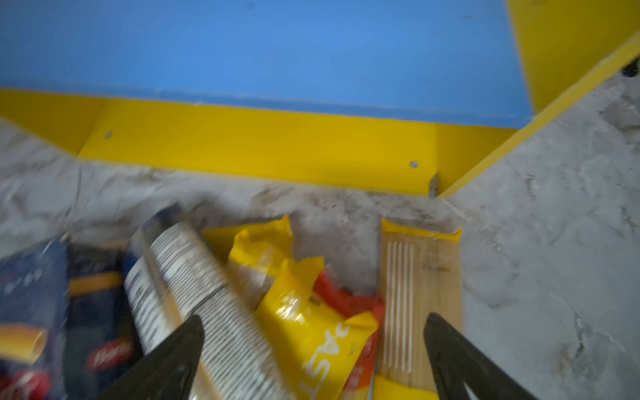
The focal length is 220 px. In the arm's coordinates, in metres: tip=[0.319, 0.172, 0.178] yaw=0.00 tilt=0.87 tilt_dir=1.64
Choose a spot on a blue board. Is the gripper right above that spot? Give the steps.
Blue board: pixel (412, 60)
Going straight down, the gripper lands at: (321, 314)
Gap right in the picture ≈ 0.074 m
Gap up in the picture ≈ 0.165 m
Picture right, in the arm's axes = (cos(yaw), sin(yaw)) = (cos(0.00), sin(0.00)) = (1.000, 0.000)
Picture up, in the arm's axes = (-sin(yaw), cos(yaw)) = (0.000, 1.000)
Move = gap right × picture right + gap up × picture up = 0.074 × (1.000, 0.000) + 0.165 × (0.000, 1.000) = (0.074, 0.165) m
Target = tip + move = (0.319, 0.172) + (0.074, 0.165) = (0.393, 0.337) m
Distance to move = √(0.074² + 0.165²) = 0.181 m
Lined up (within 0.02 m)? 0.181 ≥ 0.02, so no
